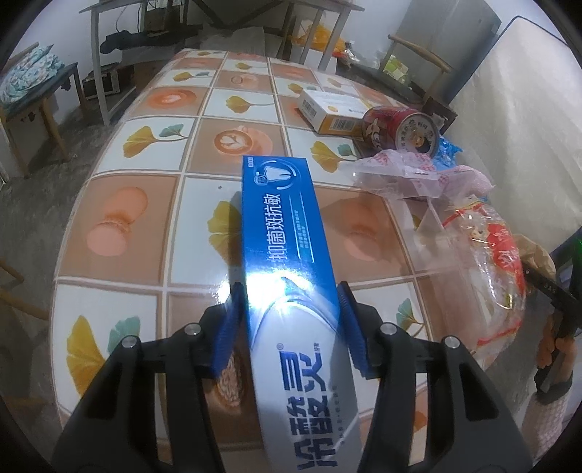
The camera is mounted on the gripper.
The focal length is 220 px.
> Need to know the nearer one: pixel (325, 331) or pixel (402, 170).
pixel (325, 331)
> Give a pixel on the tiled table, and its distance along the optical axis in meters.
(146, 204), 0.146 m
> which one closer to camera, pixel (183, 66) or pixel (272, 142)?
pixel (272, 142)
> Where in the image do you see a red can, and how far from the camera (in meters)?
(400, 131), 0.188 m
